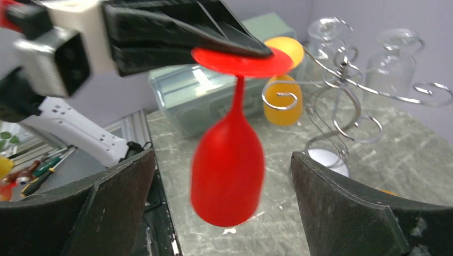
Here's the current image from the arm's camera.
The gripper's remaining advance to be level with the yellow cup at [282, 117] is 9.3 inches.
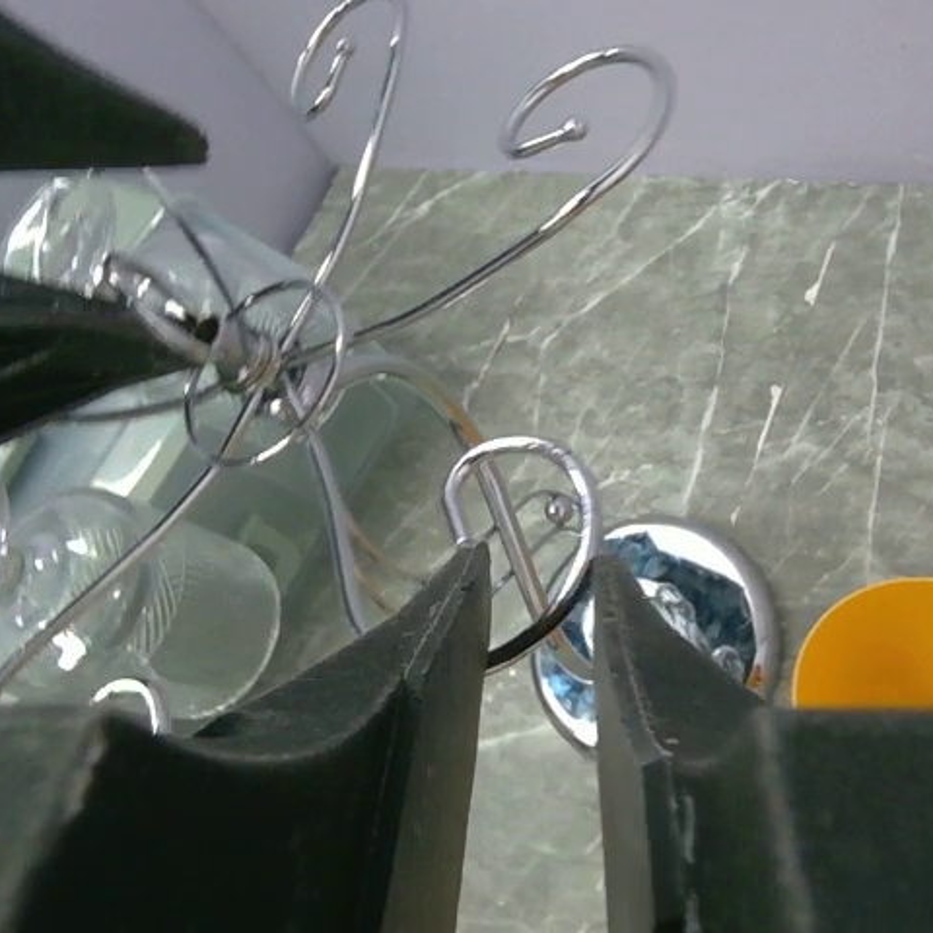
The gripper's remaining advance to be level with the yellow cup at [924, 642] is 2.8 inches.
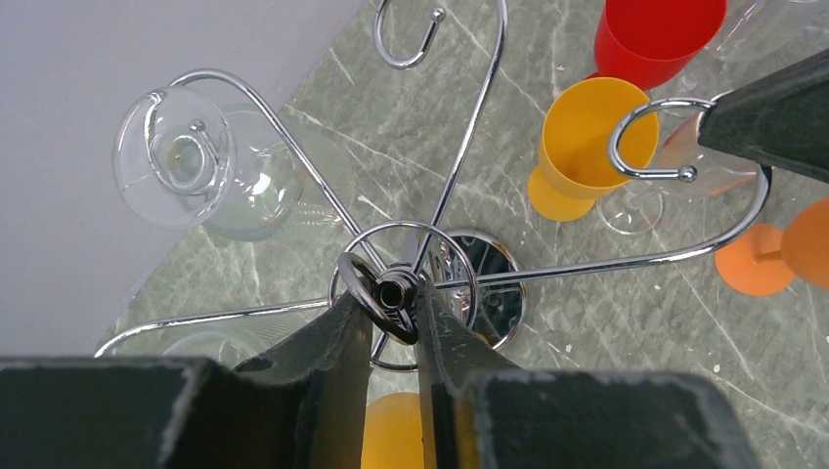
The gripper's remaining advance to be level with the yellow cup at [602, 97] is 8.5 inches.
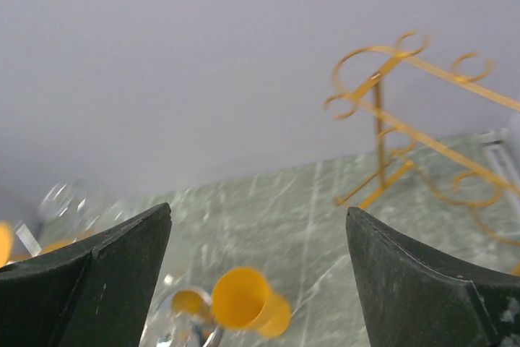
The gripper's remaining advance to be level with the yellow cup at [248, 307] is 2.9 inches.
